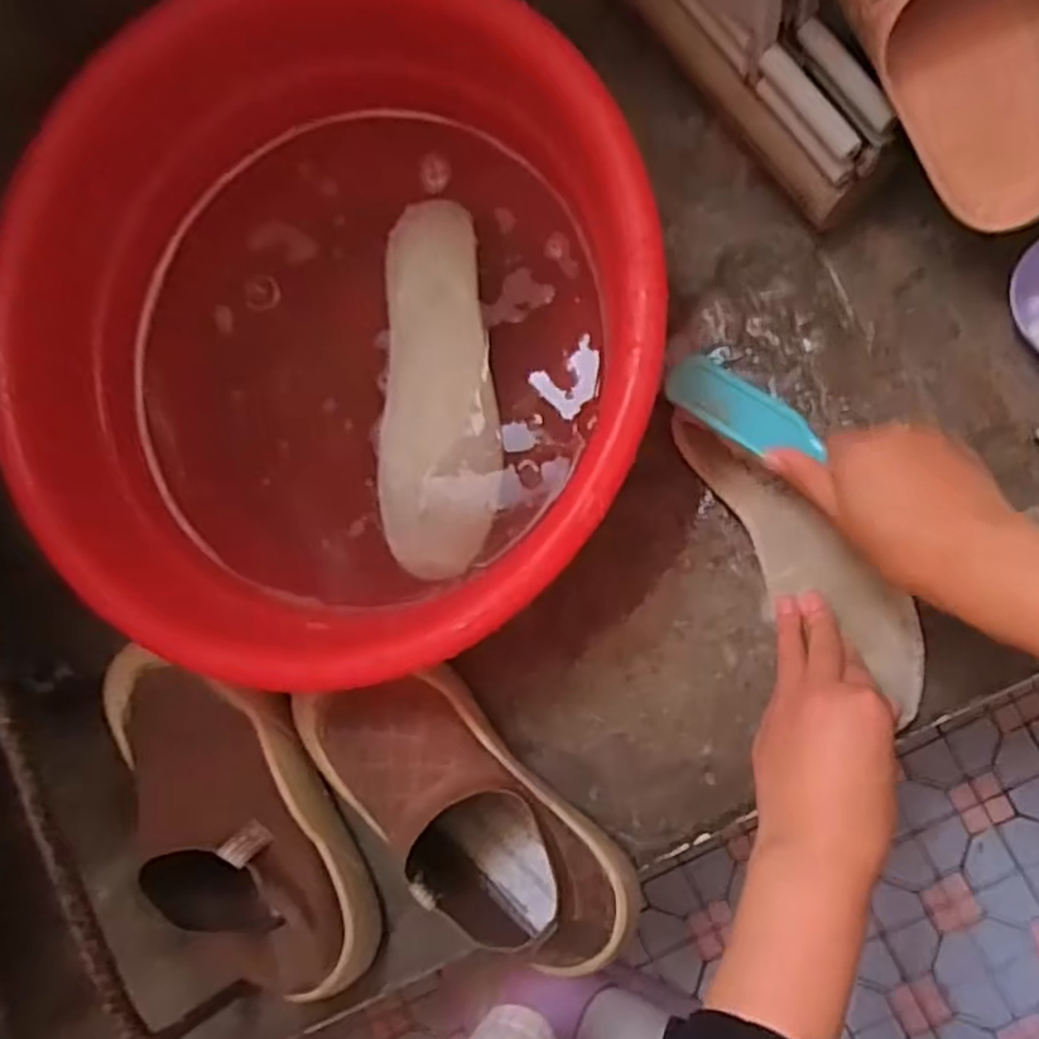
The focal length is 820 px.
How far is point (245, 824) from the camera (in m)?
0.479
